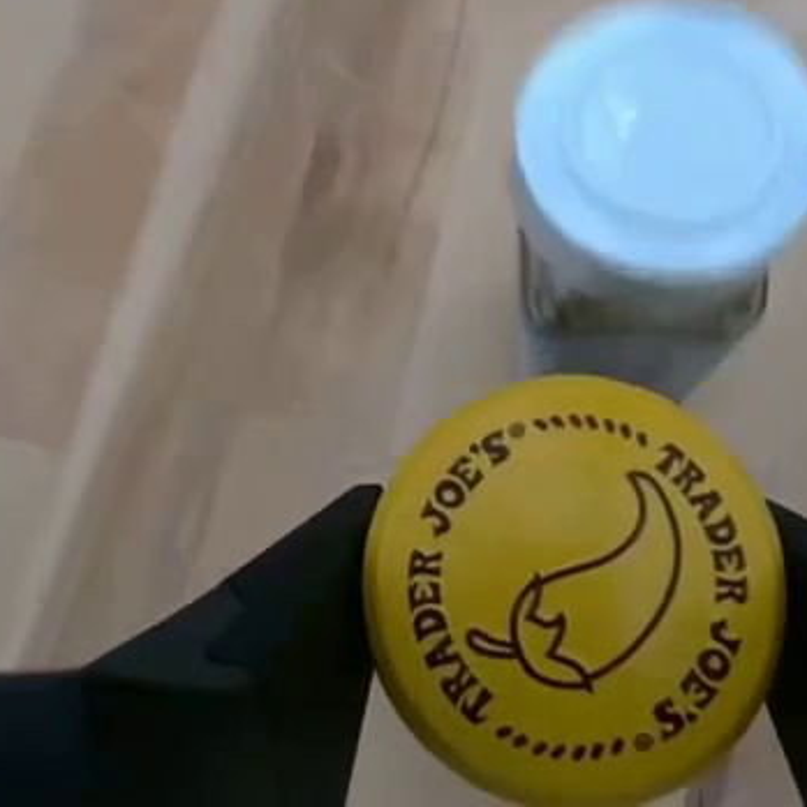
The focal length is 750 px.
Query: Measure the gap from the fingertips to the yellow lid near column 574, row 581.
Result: 1.1 inches
